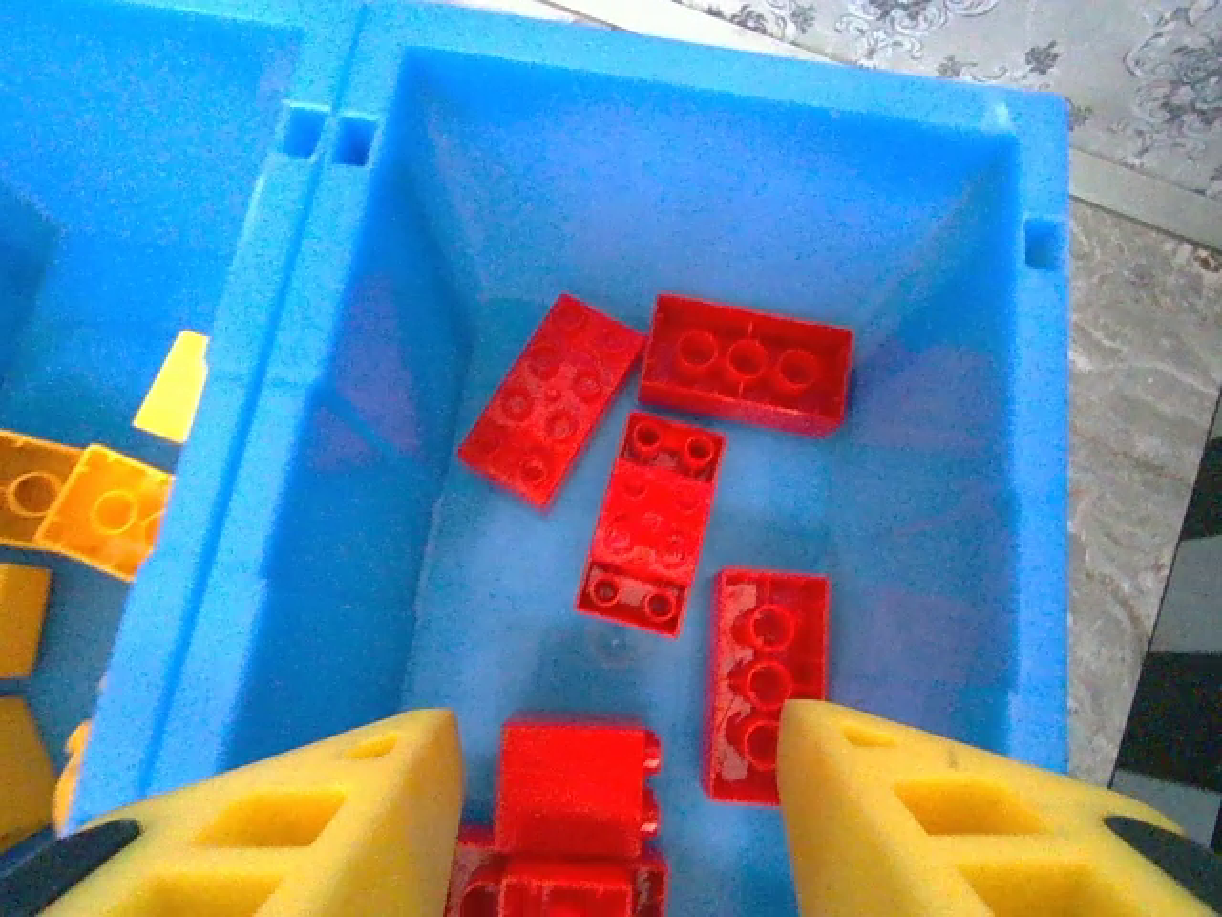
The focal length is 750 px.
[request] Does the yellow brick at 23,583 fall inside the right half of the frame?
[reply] no
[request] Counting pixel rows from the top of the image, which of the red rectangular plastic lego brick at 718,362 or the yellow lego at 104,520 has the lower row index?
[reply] the red rectangular plastic lego brick
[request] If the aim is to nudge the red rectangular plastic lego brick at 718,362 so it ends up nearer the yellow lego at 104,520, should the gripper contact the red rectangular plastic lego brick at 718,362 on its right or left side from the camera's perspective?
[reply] right
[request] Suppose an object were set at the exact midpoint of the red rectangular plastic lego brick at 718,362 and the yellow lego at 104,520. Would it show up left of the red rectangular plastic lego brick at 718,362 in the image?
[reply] yes
